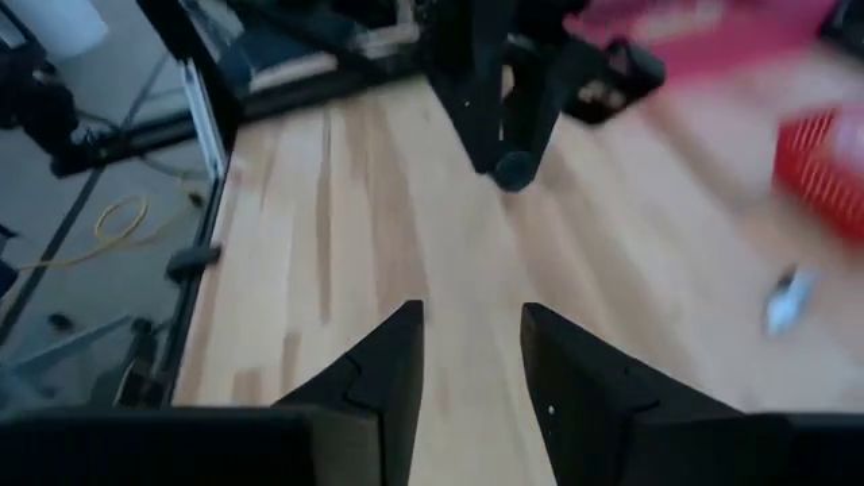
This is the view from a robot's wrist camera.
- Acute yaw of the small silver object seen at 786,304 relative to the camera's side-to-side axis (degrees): 47°
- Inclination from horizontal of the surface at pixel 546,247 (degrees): 0°
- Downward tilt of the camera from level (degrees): 48°
